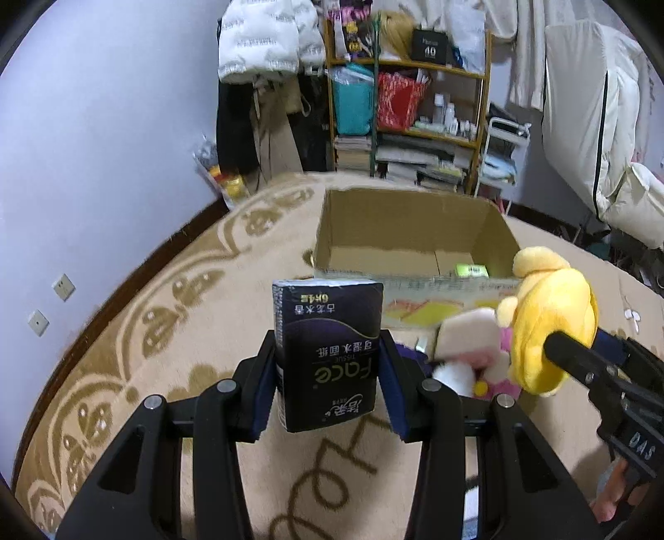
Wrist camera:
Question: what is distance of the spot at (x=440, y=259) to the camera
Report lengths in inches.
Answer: Roughly 14.8in.

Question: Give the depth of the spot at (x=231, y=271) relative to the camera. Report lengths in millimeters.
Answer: 385mm.

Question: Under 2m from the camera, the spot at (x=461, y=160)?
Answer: Yes.

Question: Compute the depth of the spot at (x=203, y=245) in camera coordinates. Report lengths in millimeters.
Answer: Its depth is about 459mm.

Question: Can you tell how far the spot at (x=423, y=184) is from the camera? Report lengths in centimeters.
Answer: About 113.6cm.

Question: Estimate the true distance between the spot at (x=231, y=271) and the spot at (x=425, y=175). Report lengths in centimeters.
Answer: It comes to 105.5cm.

